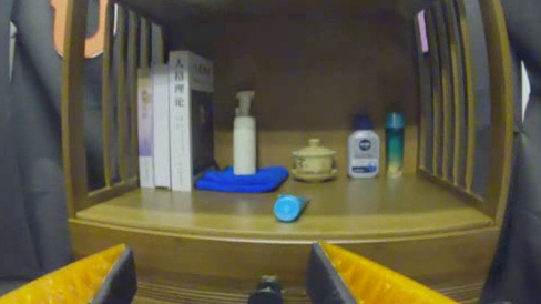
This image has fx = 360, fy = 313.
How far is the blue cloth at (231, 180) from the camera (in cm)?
61.9
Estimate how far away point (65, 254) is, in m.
1.138
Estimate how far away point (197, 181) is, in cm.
61.3
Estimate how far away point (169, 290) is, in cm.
39.2
